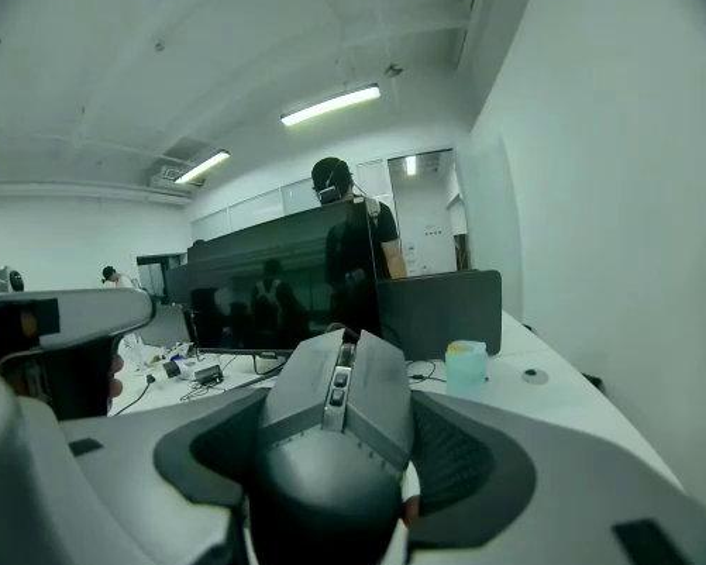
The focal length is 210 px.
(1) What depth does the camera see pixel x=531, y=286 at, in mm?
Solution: Pixel x=531, y=286 sits about 1524 millimeters away.
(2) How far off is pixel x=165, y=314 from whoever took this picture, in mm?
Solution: 868 millimeters from the camera.
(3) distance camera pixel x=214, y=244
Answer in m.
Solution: About 0.565 meters from the camera.
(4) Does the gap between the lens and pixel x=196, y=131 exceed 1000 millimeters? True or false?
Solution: true
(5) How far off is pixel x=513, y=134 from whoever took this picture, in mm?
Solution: Somewhere near 1327 millimeters.
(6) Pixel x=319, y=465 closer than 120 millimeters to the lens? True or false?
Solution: true
